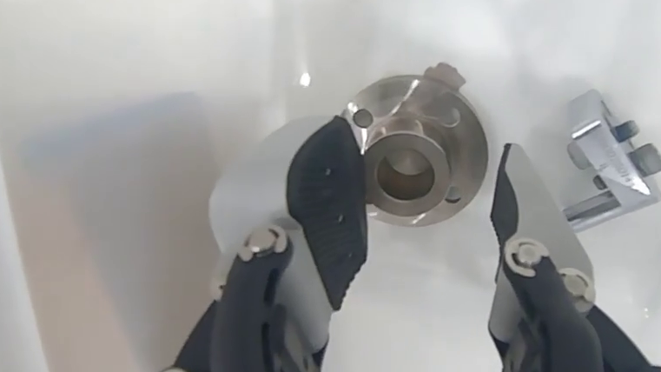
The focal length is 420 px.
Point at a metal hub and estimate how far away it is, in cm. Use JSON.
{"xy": [422, 138], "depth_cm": 13.4}
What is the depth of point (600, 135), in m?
0.136
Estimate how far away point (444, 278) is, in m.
0.176
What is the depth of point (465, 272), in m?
0.174
